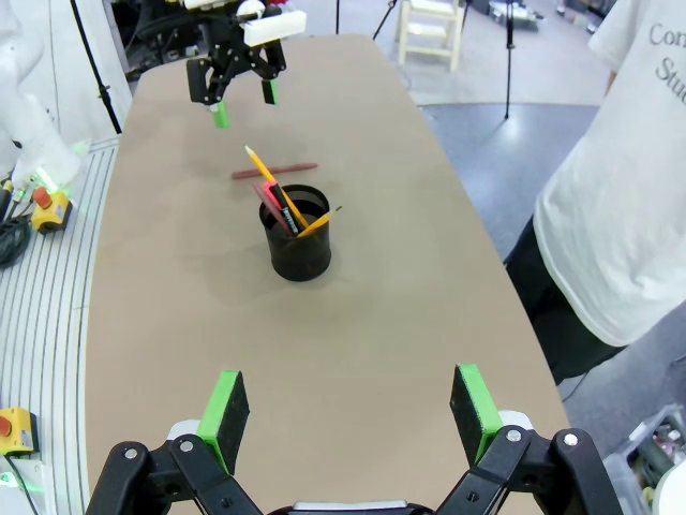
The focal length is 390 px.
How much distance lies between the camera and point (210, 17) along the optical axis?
377 millimetres

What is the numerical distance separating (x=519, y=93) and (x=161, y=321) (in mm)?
2825

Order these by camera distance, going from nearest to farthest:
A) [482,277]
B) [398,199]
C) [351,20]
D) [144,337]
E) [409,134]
1. [144,337]
2. [482,277]
3. [398,199]
4. [409,134]
5. [351,20]

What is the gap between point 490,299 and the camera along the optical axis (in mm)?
500

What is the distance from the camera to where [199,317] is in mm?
481

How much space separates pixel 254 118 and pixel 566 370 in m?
0.815

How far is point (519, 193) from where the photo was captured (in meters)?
1.913

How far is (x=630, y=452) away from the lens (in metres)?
1.048

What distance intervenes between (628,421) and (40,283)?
2.033 metres

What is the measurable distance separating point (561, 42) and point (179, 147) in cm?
411.4

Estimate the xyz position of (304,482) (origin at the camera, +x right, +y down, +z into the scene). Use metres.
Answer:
(-0.043, 0.231, 0.379)

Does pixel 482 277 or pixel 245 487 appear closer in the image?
pixel 245 487

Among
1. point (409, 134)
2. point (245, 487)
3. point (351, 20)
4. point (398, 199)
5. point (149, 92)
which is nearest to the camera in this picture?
point (245, 487)

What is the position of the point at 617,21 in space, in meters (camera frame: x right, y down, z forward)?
(0.416, -0.375, 0.397)

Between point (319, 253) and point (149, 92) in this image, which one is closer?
point (319, 253)

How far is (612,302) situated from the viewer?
20.21 inches

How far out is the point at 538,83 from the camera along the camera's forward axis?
2.558m

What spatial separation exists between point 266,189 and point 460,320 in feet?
0.957

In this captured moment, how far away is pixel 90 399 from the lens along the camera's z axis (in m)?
0.412

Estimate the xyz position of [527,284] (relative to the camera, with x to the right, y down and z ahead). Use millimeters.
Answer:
(383, 33, 752)

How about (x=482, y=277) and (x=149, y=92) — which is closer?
(x=482, y=277)

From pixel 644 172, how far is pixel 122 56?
3.278m

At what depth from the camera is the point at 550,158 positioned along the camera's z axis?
2.078 metres
